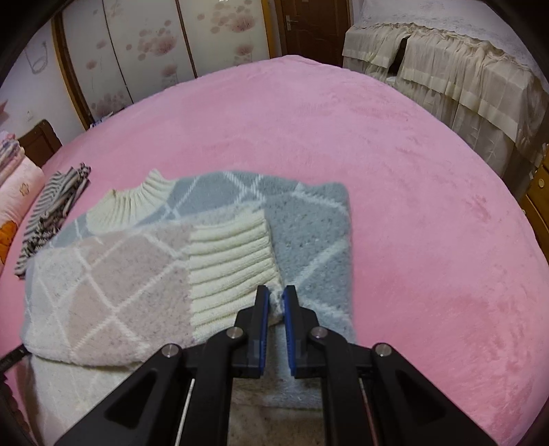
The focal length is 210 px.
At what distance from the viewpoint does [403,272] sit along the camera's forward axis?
0.441ft

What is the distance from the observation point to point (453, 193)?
170 millimetres

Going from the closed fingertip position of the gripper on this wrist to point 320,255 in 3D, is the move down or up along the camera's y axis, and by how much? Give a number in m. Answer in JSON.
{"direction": "up", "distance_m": 0.024}

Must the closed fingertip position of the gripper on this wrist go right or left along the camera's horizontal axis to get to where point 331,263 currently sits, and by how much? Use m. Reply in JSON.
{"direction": "right", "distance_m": 0.035}

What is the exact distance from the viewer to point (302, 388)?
91 mm

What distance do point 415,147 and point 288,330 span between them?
0.923 feet

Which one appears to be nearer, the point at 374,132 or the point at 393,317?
the point at 393,317

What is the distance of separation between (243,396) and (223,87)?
2.510 feet

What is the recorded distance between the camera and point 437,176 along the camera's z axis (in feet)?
0.610

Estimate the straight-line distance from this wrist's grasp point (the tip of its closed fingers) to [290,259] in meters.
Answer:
0.024

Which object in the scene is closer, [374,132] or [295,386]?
[295,386]

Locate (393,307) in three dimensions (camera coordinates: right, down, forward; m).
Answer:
(0.081, 0.049, 0.122)

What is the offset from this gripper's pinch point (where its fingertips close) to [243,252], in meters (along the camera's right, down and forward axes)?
(-0.023, -0.026, 0.011)

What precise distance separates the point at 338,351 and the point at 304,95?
448 mm

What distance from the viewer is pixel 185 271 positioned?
13.7 centimetres

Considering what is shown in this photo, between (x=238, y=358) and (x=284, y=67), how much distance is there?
934mm

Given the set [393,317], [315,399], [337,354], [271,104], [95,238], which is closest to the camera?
[337,354]

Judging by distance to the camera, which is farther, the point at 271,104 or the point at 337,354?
the point at 271,104

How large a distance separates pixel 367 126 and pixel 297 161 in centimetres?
14.1

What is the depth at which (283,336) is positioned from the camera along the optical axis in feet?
0.352

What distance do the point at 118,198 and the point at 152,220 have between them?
104 mm

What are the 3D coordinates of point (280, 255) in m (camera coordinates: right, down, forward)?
(0.004, 0.013, 0.139)

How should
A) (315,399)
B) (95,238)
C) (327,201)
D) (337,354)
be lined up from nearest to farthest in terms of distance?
(337,354), (315,399), (327,201), (95,238)

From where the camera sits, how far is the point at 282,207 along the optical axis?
16.3 centimetres

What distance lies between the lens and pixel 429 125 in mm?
260

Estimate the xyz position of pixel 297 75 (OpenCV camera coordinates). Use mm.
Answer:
(68, -486, 499)

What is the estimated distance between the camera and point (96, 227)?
0.680ft
